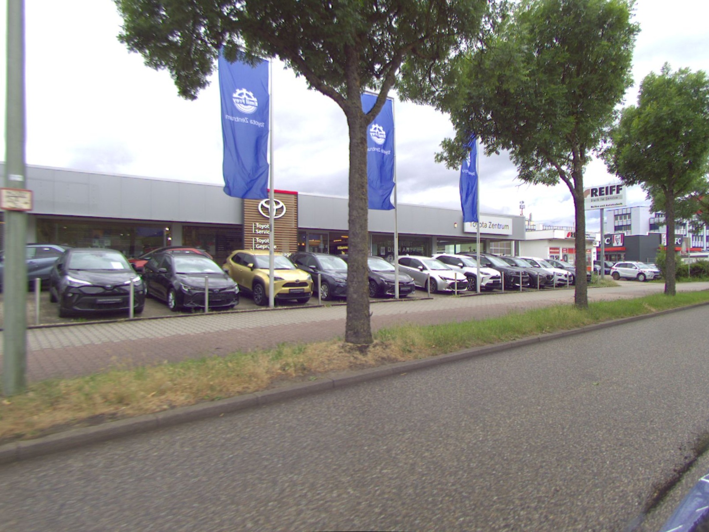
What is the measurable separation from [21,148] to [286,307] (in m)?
8.64

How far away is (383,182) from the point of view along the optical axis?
15.2 metres

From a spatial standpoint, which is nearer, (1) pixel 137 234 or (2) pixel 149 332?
(2) pixel 149 332

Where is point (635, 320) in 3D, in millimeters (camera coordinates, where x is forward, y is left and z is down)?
(11507, -7413, 1378)

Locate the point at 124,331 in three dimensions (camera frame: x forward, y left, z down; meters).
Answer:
(8.62, 4.46, 1.22)

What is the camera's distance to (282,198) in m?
19.2

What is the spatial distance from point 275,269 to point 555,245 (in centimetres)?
3960

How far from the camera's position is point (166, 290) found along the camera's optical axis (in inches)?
483

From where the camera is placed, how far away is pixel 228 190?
1168 centimetres

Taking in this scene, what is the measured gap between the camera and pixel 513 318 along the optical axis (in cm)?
942

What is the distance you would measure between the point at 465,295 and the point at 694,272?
3031 centimetres

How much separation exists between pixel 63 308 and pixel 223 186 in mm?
4538

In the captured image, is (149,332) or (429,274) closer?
(149,332)

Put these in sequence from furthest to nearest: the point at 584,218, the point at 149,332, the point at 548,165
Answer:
the point at 548,165 > the point at 584,218 > the point at 149,332

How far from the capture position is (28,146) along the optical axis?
4355mm

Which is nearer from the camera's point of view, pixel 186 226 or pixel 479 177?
pixel 479 177

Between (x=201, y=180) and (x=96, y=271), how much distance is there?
7.82 m

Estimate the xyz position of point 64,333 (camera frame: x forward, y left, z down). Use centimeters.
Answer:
(832, 543, 120)

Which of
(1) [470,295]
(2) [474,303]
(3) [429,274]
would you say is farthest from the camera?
(3) [429,274]

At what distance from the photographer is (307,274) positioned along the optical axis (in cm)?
1392

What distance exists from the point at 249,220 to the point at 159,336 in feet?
36.3

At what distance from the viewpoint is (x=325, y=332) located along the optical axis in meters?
8.79

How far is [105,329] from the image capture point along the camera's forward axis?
8699 mm
